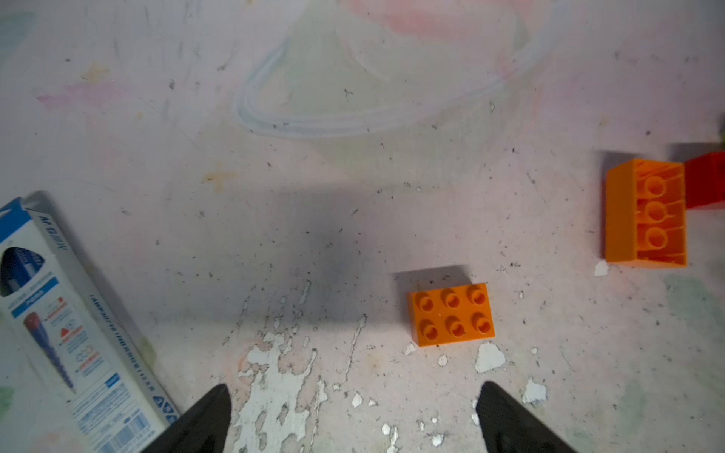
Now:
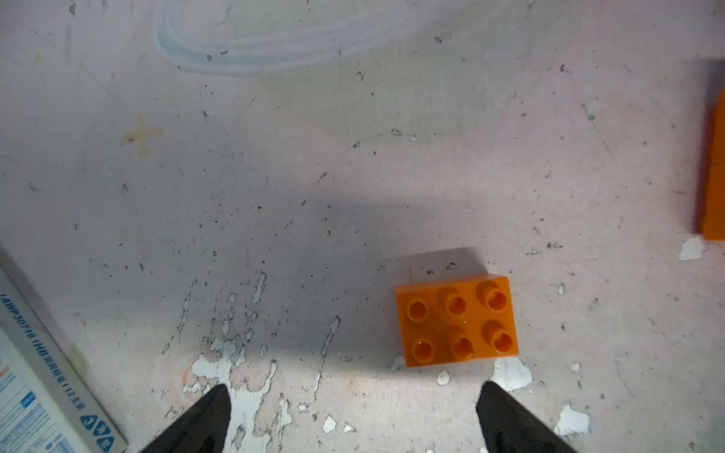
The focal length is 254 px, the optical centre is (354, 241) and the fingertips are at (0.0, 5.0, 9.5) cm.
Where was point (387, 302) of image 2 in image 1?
[401, 303]
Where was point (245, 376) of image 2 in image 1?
[291, 362]
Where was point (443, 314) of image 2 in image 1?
[444, 307]
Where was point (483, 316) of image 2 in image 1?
[471, 309]
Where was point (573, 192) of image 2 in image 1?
[524, 229]
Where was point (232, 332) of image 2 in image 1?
[281, 326]
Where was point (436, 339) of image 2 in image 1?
[440, 325]
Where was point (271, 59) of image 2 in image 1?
[320, 130]
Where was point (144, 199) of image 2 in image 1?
[217, 223]
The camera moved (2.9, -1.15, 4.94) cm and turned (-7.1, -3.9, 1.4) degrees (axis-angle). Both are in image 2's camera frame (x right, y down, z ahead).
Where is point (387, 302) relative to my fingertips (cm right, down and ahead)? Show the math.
Match in image 1: (401, 303)
Lens distortion: small
Without the rotation = (401, 303) rotated by (7.1, 3.9, -1.4) degrees = (419, 270)
Shift in x = 419 - 387 = 32 px
Pixels from centre = 419 - 354 = 65 px
Depth = (focal length * move right - pixels from centre * move ahead) / shift = (254 * 2.9 - 65 * 4.94) / 32 = (736.6 - 321.1) / 32 = 415.5 / 32 = 13.0 cm
Right of the camera: about 1.7 cm
Down from the camera: about 2.9 cm
Offset = (right, down, depth) - fingertips = (1.7, 2.9, 13.0) - (0.0, 5.0, 9.5) = (1.7, -2.1, 3.5) cm
If I closed now, would that point be between the fingertips? no
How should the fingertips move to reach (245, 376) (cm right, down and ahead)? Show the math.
Match in image 1: (291, 362)
Lens distortion: small
Without the rotation = (291, 362) rotated by (7.1, 3.9, -1.4) degrees = (314, 325)
Shift in x = 314 - 245 = 69 px
Pixels from centre = 314 - 354 = -40 px
Depth = (focal length * move right - pixels from centre * move ahead) / shift = (254 * 2.9 - (-40) * 4.94) / 69 = (736.6 - (-197.6)) / 69 = 934.2 / 69 = 13.5 cm
Right of the camera: about -5.8 cm
Down from the camera: about 6.7 cm
Offset = (right, down, depth) - fingertips = (-5.8, 6.7, 13.5) - (0.0, 5.0, 9.5) = (-5.8, 1.7, 4.0) cm
If I closed now, would that point be between the fingertips? no
